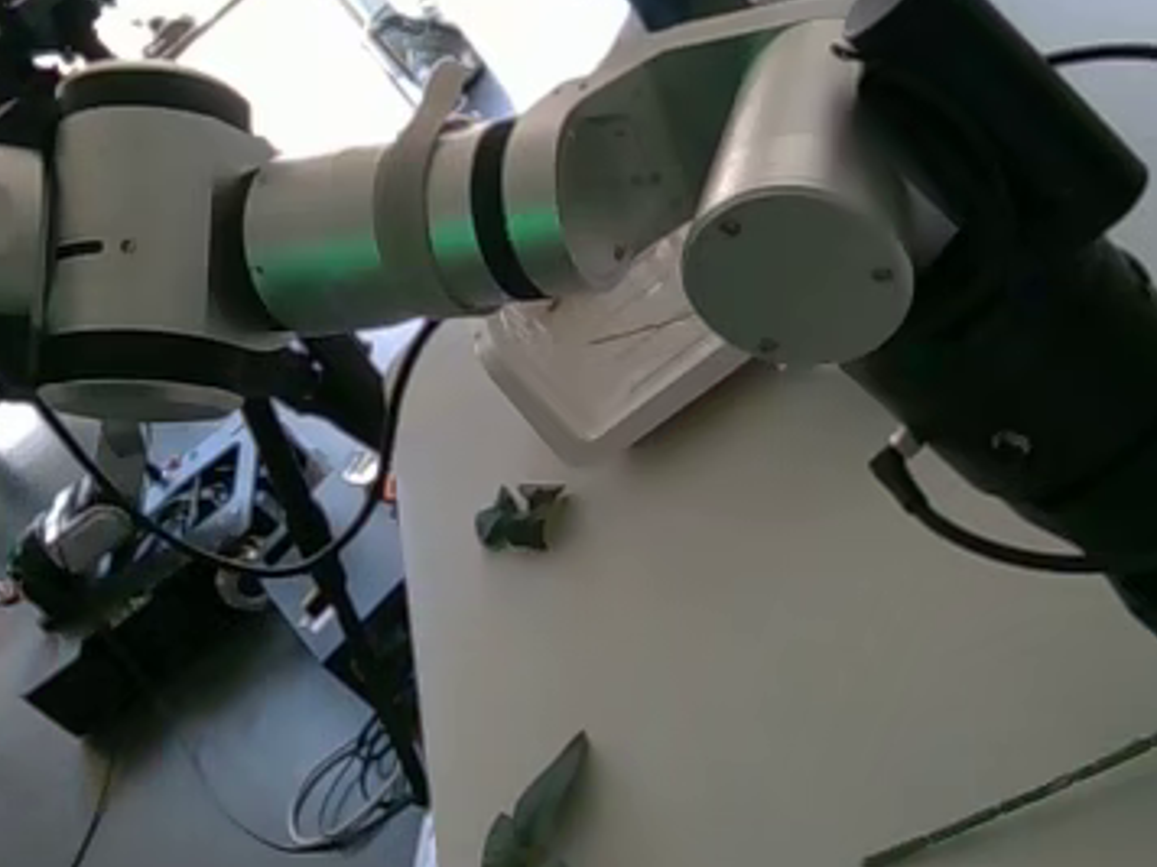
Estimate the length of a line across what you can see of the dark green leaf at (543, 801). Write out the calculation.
Actual size ≈ 6.5 cm
Edges: (523, 850), (572, 737)
Size in pixels = √((572 - 523)² + (850 - 737)²) = 123 px
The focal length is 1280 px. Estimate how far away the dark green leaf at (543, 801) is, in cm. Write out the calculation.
Depth = focal length × actual size / size in pixels = 1280 × 6.5 / 123 = 67.6 cm
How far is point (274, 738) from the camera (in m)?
2.27
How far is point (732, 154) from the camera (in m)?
0.37
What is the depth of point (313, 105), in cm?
457.7
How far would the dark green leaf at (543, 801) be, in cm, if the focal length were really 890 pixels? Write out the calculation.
Depth = focal length × actual size / size in pixels = 890 × 6.5 / 123 = 47.0 cm
